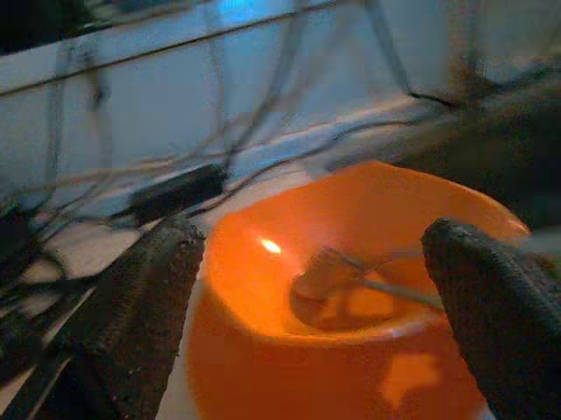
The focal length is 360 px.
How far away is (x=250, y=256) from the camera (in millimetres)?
284

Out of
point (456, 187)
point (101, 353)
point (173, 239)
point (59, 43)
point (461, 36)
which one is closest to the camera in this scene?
point (101, 353)

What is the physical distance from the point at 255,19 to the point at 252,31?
1.4cm

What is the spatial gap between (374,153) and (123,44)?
359 mm

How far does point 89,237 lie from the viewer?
18.24 inches

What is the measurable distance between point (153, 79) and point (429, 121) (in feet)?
1.364

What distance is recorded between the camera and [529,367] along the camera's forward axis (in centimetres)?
6.3

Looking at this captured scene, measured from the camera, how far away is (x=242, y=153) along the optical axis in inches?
20.77

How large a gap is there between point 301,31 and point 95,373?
49.3 centimetres

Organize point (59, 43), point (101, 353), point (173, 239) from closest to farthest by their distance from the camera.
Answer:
1. point (101, 353)
2. point (173, 239)
3. point (59, 43)

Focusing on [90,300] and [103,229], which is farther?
[103,229]

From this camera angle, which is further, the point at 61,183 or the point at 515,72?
the point at 515,72

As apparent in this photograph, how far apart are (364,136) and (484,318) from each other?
510 millimetres

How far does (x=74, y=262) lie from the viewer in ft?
1.382

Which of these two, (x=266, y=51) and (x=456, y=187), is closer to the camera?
(x=456, y=187)

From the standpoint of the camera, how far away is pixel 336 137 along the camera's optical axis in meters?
0.550

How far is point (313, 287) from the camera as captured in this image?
0.932 feet

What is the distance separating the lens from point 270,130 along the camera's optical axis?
1.736 feet

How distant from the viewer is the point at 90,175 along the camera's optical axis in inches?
19.50

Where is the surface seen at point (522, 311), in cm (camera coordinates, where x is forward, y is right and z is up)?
(6.4, 4.3, -1.7)

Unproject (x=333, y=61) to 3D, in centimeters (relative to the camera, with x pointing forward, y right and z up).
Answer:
(49.9, 7.1, 22.0)

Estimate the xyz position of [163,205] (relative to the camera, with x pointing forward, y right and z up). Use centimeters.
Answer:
(47.8, -16.2, 1.5)

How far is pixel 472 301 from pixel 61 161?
536mm
